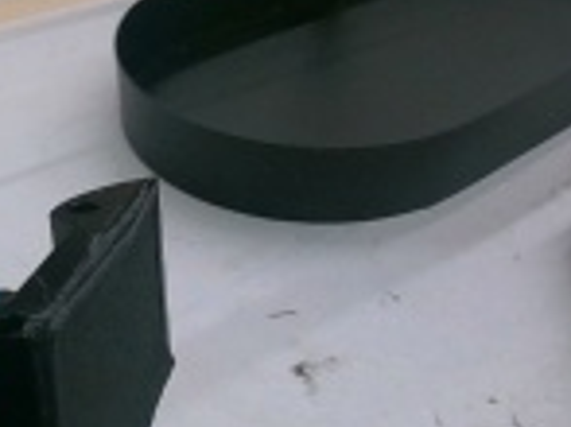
- Could you estimate how far the point at (332, 176) is from the camera in millimeters? Roughly is fine. Just the number.
= 271
- Is the point at (207, 203) at less than 500 mm from the camera?
= Yes.
- What's the depth of the point at (227, 106) in this frame in millimeters? Roughly is fine. Just the number.
= 341
- Compute the depth of the point at (506, 397) in camera coordinates. (in millimeters) Roughly is fine. Just the number.
= 224
- distance camera the point at (83, 64)
(in millimeters) Roughly is fine. Just the number.
= 367
- Depth-wise, which is further back, the point at (448, 5) or the point at (227, 304)?
= point at (448, 5)
